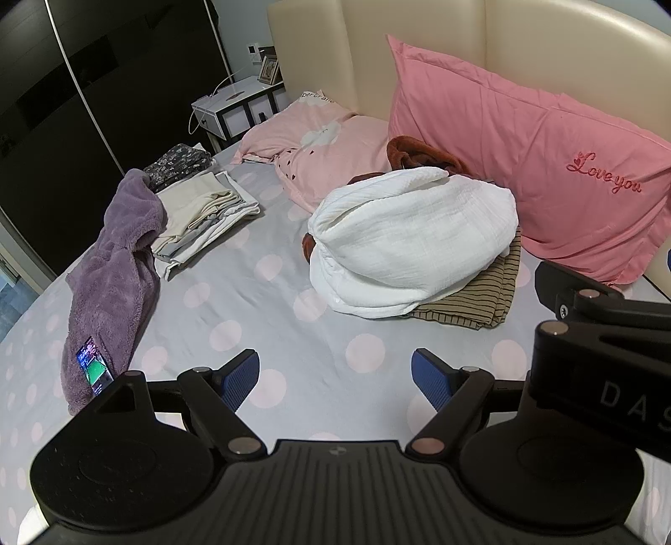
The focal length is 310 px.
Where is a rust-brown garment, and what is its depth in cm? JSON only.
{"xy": [420, 155], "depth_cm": 62.9}
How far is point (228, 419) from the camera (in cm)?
7.0
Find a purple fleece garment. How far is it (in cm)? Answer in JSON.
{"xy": [113, 268], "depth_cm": 61.7}
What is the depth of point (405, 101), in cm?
63.4
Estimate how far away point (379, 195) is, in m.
0.458
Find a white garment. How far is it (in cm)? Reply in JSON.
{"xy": [413, 243], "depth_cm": 44.9}
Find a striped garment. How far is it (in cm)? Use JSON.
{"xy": [478, 300], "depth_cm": 47.3}
